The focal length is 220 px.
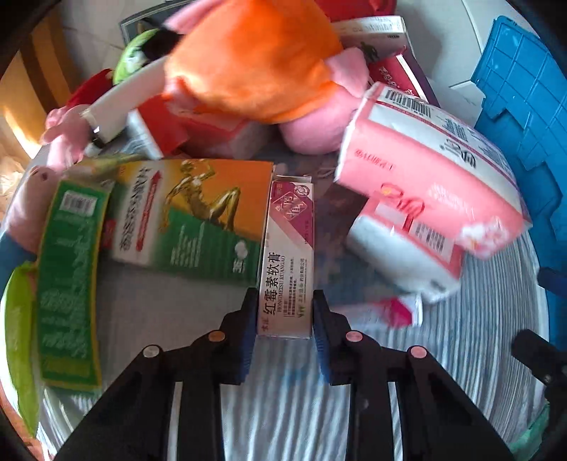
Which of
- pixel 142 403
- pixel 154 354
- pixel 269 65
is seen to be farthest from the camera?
pixel 269 65

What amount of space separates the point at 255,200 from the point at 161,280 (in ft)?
0.307

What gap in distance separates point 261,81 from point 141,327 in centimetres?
18.4

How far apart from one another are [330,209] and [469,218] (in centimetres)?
11.1

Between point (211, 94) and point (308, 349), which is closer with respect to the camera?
point (211, 94)

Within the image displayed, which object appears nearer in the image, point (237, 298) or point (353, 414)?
point (353, 414)

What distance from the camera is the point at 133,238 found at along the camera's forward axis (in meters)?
0.134

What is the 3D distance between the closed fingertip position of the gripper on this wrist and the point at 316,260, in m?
0.042

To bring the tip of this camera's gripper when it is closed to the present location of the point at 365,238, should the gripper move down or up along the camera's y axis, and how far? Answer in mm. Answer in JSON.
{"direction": "up", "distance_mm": 36}

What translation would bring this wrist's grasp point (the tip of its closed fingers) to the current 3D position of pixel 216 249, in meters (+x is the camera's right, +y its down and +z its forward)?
(-0.041, -0.029, 0.003)

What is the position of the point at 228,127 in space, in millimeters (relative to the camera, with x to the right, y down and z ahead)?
(-42, -87, 150)

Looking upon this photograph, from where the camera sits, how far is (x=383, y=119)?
0.086 metres

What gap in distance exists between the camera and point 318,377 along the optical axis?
124mm

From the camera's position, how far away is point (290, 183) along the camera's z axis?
0.138 metres

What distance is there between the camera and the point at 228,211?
0.454ft

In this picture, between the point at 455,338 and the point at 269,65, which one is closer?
the point at 269,65

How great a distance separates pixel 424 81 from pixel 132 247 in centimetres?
25.9

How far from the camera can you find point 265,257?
117 millimetres

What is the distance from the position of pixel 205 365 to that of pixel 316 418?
105 millimetres

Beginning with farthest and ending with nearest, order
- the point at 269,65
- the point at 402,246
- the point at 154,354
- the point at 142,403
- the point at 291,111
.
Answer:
the point at 291,111 → the point at 402,246 → the point at 269,65 → the point at 154,354 → the point at 142,403

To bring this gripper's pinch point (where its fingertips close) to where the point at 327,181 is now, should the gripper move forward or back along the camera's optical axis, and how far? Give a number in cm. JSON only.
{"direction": "forward", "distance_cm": 5.8}

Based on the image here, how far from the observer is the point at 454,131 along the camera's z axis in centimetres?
8.6

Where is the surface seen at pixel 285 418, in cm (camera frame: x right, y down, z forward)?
(0.2, 12.0, 11.0)

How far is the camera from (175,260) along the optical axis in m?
0.132

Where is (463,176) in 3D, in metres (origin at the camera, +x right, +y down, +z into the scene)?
(0.086, -0.030, 0.073)

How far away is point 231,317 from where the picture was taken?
0.304ft

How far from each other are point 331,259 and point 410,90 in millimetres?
151
